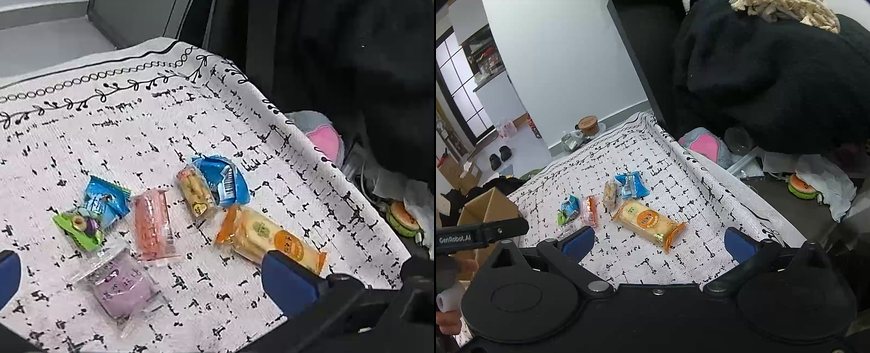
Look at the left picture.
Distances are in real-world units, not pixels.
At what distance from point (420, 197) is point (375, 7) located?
28.1 cm

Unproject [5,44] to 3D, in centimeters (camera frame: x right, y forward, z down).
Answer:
(-72.0, 107.4, -46.5)

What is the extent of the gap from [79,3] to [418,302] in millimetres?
1522

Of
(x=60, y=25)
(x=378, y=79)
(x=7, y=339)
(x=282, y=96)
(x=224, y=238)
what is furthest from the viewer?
(x=60, y=25)

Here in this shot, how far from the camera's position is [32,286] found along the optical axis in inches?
9.17

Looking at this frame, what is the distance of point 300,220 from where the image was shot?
364mm

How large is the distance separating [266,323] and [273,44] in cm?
27.7

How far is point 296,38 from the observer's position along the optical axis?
1.304 ft

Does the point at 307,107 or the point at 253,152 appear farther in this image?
the point at 307,107

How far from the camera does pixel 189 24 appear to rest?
0.630m

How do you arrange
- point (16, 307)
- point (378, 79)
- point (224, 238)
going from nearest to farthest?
1. point (16, 307)
2. point (224, 238)
3. point (378, 79)

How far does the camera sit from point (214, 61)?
442 millimetres

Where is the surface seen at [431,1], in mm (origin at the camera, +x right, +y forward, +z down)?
(292, 383, -216)

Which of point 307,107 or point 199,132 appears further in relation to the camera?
point 307,107

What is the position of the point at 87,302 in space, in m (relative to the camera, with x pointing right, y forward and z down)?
(-0.090, 0.245, 0.092)

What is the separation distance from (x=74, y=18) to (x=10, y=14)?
28.6 centimetres

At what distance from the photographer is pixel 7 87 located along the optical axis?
0.335 metres

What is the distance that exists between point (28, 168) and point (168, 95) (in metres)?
0.180

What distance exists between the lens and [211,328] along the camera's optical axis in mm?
270

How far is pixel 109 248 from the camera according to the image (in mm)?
272

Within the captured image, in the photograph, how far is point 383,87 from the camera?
367 mm

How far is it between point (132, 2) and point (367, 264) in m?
1.166

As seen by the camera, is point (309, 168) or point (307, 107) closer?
point (309, 168)
